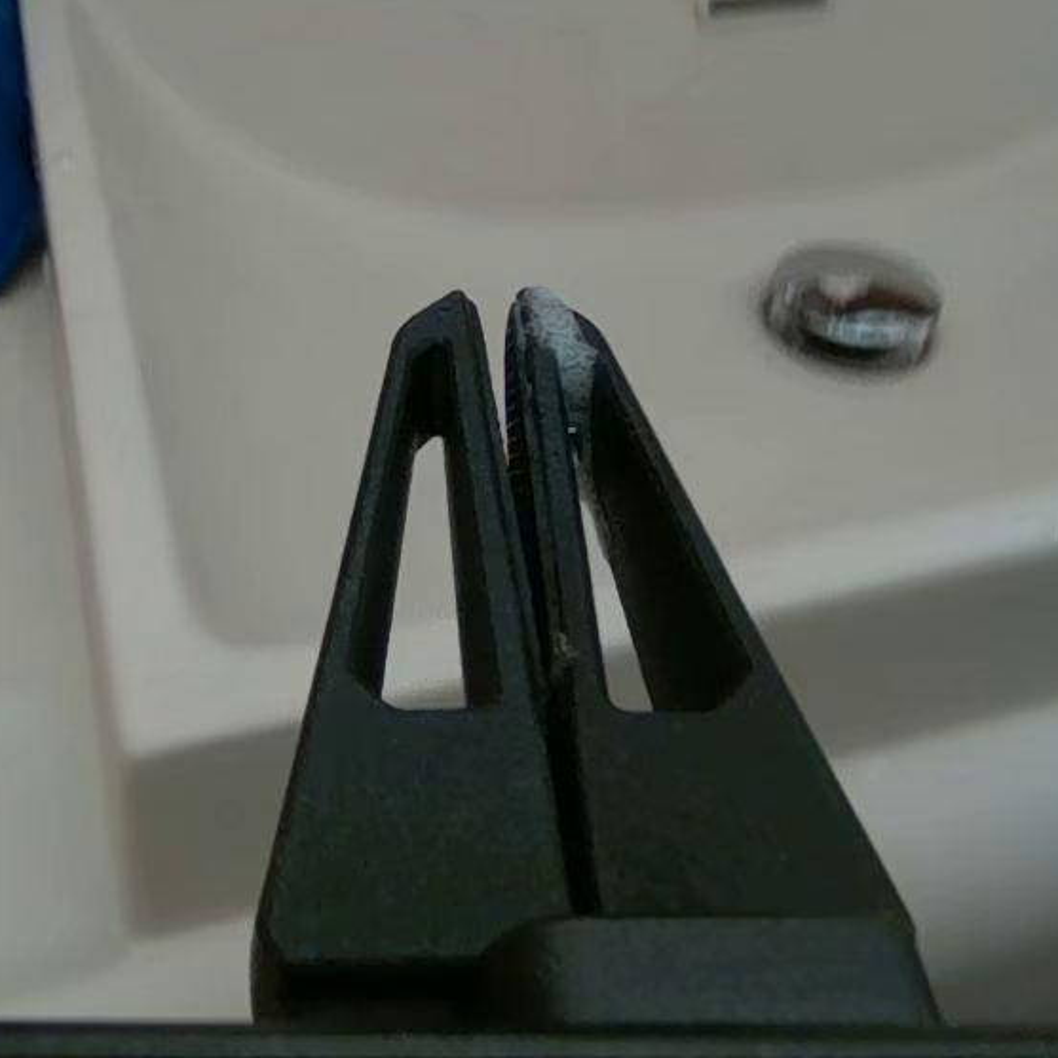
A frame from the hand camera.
To grasp the chrome drain plug at 850,301, the gripper must open about 7 cm.
